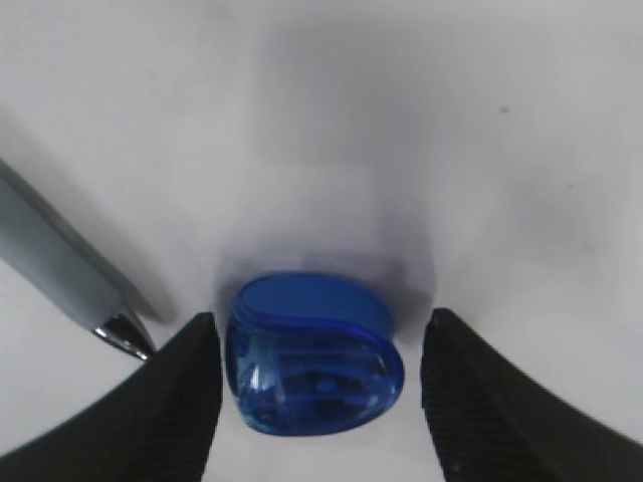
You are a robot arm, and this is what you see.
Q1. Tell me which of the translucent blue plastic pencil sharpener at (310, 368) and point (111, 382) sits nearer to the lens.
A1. translucent blue plastic pencil sharpener at (310, 368)

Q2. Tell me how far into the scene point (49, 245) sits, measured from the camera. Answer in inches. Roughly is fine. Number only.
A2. 4

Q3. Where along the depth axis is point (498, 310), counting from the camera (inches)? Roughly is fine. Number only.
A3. 5

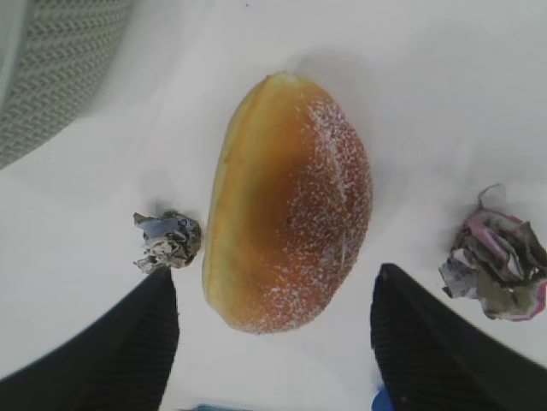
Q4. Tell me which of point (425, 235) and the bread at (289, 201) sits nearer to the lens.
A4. bread at (289, 201)

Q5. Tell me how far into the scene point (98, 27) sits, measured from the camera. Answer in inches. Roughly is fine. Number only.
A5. 6

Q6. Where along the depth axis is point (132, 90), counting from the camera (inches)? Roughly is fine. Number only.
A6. 8

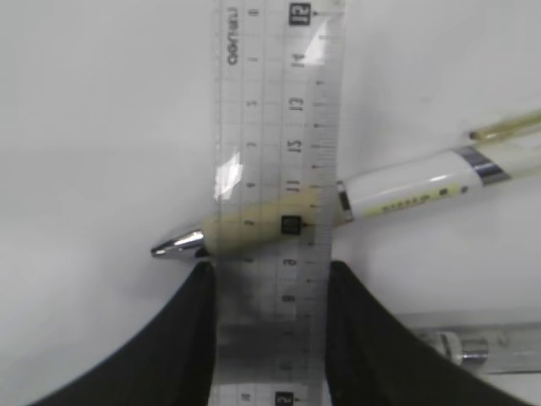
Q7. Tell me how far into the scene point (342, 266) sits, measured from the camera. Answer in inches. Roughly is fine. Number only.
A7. 4

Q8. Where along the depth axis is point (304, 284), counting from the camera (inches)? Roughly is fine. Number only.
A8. 4

